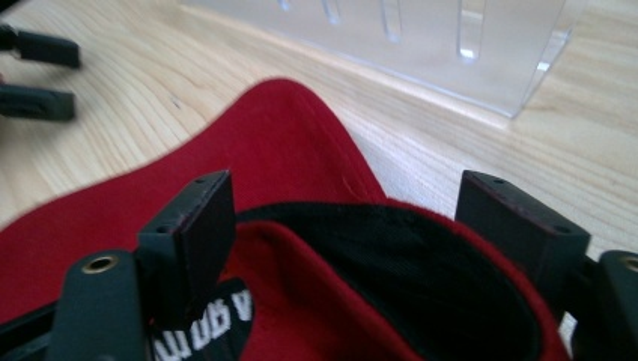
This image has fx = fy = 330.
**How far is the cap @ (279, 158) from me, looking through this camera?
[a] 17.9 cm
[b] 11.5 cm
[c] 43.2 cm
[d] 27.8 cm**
[a]

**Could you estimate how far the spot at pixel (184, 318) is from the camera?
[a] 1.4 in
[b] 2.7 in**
[b]

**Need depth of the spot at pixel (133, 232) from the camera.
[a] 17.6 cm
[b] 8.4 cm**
[a]

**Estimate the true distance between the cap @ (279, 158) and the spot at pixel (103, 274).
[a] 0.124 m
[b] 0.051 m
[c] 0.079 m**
[a]

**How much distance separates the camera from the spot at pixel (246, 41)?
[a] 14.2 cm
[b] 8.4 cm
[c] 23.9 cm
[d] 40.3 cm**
[c]

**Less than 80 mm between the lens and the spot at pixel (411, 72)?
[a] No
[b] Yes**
[a]

